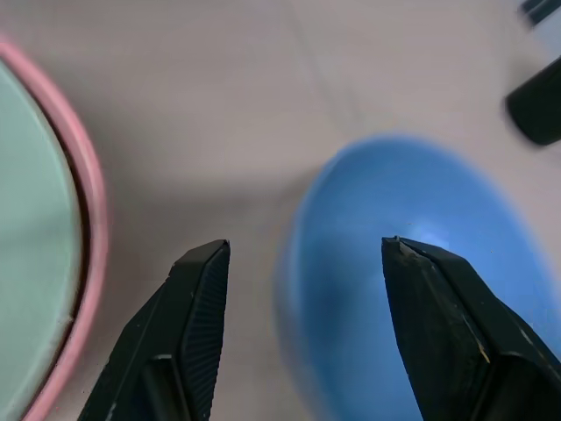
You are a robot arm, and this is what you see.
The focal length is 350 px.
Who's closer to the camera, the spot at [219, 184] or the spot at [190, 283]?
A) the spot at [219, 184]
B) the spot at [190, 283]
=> B
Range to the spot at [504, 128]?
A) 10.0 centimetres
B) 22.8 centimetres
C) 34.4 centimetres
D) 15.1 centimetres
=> C
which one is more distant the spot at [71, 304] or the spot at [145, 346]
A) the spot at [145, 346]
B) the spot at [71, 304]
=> B
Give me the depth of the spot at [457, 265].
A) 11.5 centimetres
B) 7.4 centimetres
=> B
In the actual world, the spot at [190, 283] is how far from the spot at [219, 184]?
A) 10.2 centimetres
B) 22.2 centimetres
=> A
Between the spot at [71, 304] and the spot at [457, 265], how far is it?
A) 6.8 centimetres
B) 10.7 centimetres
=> B
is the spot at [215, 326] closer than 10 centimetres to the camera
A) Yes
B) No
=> A
